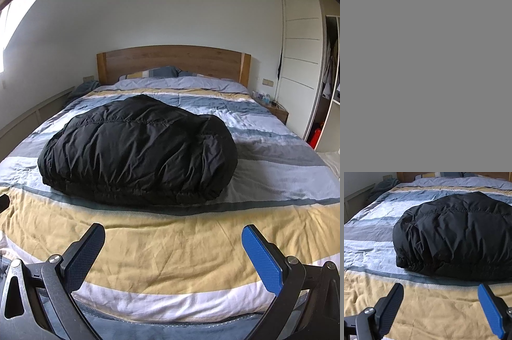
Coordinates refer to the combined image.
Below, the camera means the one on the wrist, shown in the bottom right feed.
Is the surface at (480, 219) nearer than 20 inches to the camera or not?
yes
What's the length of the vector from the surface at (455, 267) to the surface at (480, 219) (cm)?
14 centimetres
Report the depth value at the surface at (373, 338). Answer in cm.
6 centimetres
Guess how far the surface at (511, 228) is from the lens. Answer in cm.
30 centimetres
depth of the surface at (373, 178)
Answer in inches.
70 inches
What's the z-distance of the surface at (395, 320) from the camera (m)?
0.28 metres
